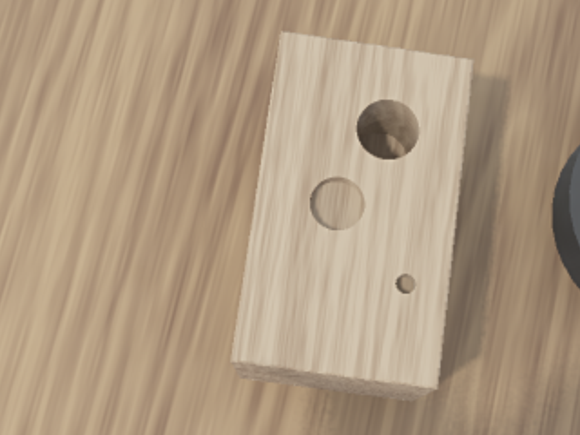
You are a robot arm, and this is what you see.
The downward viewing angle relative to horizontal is 76°.
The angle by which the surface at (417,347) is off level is 0°.
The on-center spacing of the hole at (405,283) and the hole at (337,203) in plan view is 0.026 m.
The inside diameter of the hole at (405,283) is 0.005 m.
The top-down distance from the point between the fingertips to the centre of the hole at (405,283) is 0.052 m.
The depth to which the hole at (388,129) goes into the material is 0.025 m.
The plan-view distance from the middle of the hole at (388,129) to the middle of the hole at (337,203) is 0.023 m.
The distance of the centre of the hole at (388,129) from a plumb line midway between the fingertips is 0.089 m.
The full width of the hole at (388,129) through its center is 0.016 m.
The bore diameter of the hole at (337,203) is 0.013 m.
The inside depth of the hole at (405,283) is 0.005 m.
